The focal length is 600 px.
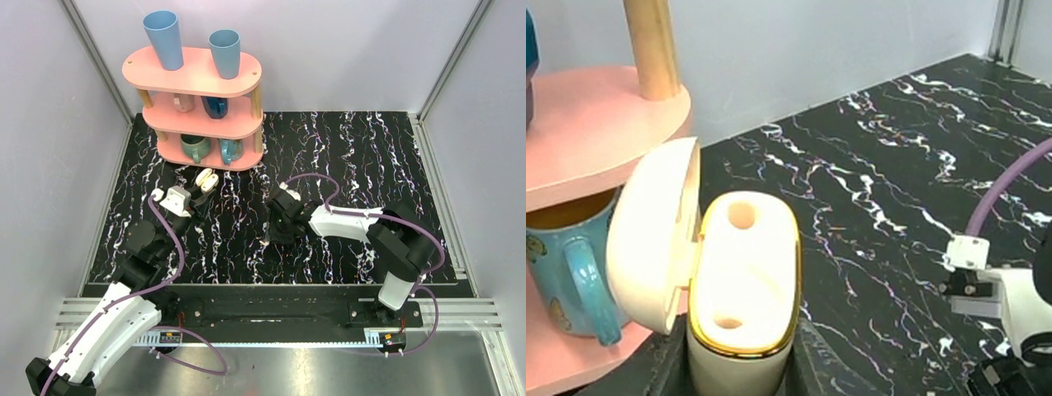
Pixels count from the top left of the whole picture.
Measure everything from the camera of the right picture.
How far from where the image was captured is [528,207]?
0.358 metres

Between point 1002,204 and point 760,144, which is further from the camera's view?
point 760,144

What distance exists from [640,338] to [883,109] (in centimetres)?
50.3

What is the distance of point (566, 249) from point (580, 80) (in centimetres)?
15.3

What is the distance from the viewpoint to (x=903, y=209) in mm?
648

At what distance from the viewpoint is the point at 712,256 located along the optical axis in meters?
0.130

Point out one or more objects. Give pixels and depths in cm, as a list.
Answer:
- pink three-tier oval shelf (560, 142): 39.8 cm
- light blue mug (568, 272): 42.0 cm

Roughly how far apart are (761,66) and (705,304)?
68.1 centimetres

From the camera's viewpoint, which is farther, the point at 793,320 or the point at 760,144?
the point at 760,144

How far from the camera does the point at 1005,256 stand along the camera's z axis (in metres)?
0.581

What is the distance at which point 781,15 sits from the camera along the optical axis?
75.4cm

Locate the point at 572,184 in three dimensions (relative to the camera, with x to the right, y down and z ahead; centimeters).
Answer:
(-13.5, -0.8, 36.2)

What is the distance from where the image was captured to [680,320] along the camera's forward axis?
0.131m

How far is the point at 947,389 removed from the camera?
456 millimetres

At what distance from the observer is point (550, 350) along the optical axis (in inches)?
18.04

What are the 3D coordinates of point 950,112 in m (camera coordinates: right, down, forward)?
(0.213, -0.112, 0.822)

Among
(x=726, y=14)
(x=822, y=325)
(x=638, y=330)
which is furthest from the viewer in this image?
(x=726, y=14)

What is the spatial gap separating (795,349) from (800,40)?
0.709m
